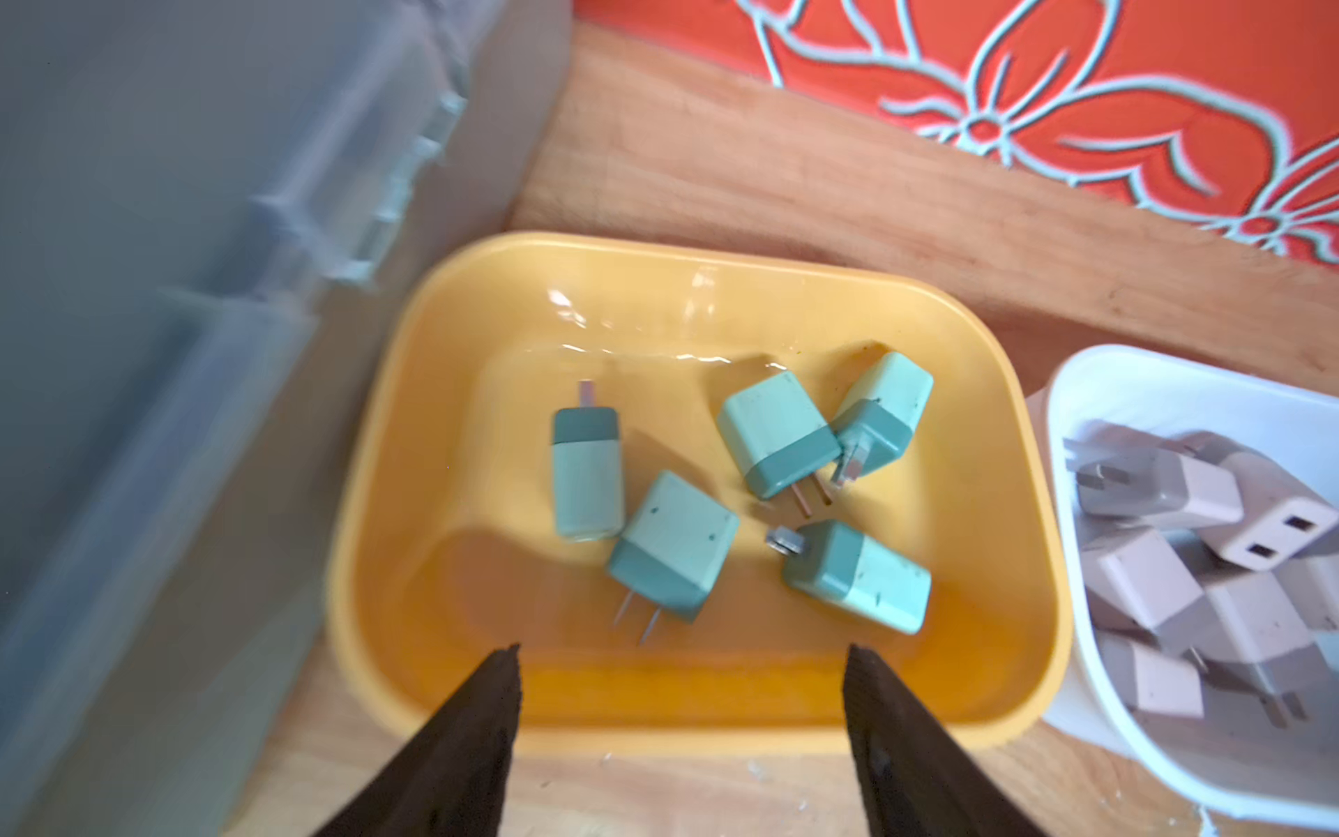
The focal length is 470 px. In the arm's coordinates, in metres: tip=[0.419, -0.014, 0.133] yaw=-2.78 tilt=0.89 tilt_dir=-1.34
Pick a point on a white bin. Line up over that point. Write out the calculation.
White bin: at (1151, 396)
Spot straight below the gripper: (635, 645)
Gap right in the picture ≈ 0.251 m
Gap up in the picture ≈ 0.103 m
Picture right, in the arm's axes = (cos(yaw), sin(yaw)) = (cos(-2.78), sin(-2.78)) = (-0.935, -0.354)
Picture up, in the arm's axes = (-sin(yaw), cos(yaw)) = (0.354, -0.935)
Move = gap right · picture right + gap up · picture up = 0.251 · (-0.935, -0.354) + 0.103 · (0.354, -0.935) = (-0.198, -0.185) m
New position = tip + move = (0.419, -0.014) + (-0.198, -0.185) = (0.221, -0.199) m
Length of the move = √((-0.198)² + (-0.185)²) = 0.271 m
Lined up before the move (within 0.02 m)? 0.271 ≥ 0.02, so no
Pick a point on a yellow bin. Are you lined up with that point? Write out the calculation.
Yellow bin: at (457, 577)
Spot straight below the gripper: (635, 645)
Gap right in the picture ≈ -0.075 m
Gap up in the picture ≈ 0.025 m
Picture right, in the arm's axes = (cos(yaw), sin(yaw)) = (cos(-2.78), sin(-2.78)) = (-0.935, -0.354)
Picture up, in the arm's axes = (-sin(yaw), cos(yaw)) = (0.354, -0.935)
Move = gap right · picture right + gap up · picture up = -0.075 · (-0.935, -0.354) + 0.025 · (0.354, -0.935) = (0.079, 0.003) m
New position = tip + move = (0.419, -0.014) + (0.079, 0.003) = (0.498, -0.011) m
Length of the move = √(0.079² + 0.003²) = 0.079 m
Lined up (within 0.02 m)? 0.079 ≥ 0.02, so no
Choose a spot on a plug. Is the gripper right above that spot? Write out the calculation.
Plug: at (844, 568)
Spot straight below the gripper: (635, 645)
Gap right in the picture ≈ 0.077 m
Gap up in the picture ≈ 0.025 m
Picture right, in the arm's axes = (cos(yaw), sin(yaw)) = (cos(-2.78), sin(-2.78)) = (-0.935, -0.354)
Picture up, in the arm's axes = (-sin(yaw), cos(yaw)) = (0.354, -0.935)
Move = gap right · picture right + gap up · picture up = 0.077 · (-0.935, -0.354) + 0.025 · (0.354, -0.935) = (-0.063, -0.051) m
New position = tip + move = (0.419, -0.014) + (-0.063, -0.051) = (0.356, -0.065) m
Length of the move = √((-0.063)² + (-0.051)²) = 0.081 m
Lined up (within 0.02 m)? 0.081 ≥ 0.02, so no
